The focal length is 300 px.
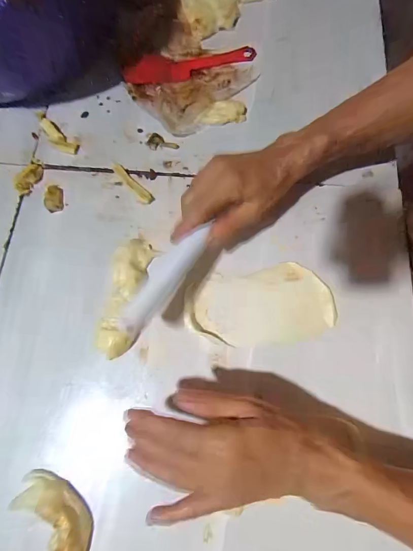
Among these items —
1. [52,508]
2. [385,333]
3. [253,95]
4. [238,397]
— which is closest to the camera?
[238,397]

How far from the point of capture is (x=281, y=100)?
1.523ft

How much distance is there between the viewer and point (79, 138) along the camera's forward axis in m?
0.42

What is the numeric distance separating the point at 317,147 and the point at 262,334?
20.7 centimetres

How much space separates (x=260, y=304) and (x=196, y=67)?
363 millimetres

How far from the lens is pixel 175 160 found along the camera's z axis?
0.40 meters

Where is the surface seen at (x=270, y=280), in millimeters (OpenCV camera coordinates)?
(75, 6, 349)

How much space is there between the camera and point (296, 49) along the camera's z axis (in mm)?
403

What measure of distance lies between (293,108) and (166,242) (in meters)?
0.31

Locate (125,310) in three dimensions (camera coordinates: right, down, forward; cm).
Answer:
(-9.2, 4.0, 33.7)

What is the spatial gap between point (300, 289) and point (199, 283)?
0.12 meters

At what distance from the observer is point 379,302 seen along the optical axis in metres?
0.34

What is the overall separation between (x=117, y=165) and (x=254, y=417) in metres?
0.35

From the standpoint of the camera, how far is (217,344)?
0.33 m

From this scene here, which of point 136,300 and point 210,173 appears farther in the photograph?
point 136,300

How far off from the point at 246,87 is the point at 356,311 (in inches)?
14.08

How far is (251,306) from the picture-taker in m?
0.34

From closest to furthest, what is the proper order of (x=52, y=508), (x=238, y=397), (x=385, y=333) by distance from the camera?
(x=238, y=397) → (x=52, y=508) → (x=385, y=333)

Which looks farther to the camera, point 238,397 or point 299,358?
point 299,358

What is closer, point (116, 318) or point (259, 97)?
point (116, 318)

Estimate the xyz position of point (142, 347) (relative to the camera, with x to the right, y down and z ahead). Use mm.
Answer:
(-72, 81, 334)

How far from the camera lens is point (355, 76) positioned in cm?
43.0

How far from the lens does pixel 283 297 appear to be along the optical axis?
0.34 m
